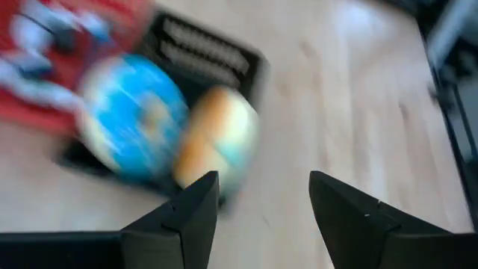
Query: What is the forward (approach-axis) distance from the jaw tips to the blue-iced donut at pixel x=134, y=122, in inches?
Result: It's 1.9 in.
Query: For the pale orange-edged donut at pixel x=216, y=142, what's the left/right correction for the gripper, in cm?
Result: My estimate is 2.6 cm to the left.
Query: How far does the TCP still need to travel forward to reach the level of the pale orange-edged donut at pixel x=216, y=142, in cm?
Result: 5.3 cm from the fingertips.
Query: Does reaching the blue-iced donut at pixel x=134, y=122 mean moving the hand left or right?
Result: Confirmed: left.
